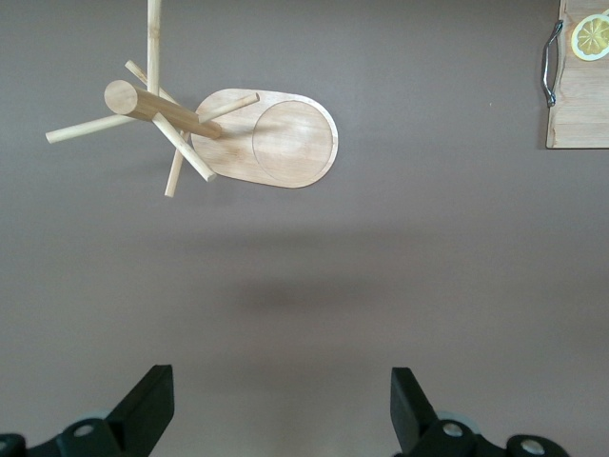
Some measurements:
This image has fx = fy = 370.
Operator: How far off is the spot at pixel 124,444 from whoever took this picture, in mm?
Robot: About 112 mm.
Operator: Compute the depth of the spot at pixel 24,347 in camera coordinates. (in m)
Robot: About 0.613 m.
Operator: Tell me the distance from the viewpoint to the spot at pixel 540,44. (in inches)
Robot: About 20.8 in.
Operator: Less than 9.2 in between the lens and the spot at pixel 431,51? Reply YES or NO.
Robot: NO.
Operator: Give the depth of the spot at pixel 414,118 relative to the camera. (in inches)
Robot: About 21.5 in.
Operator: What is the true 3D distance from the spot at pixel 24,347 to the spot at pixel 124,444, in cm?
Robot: About 66.6 cm.
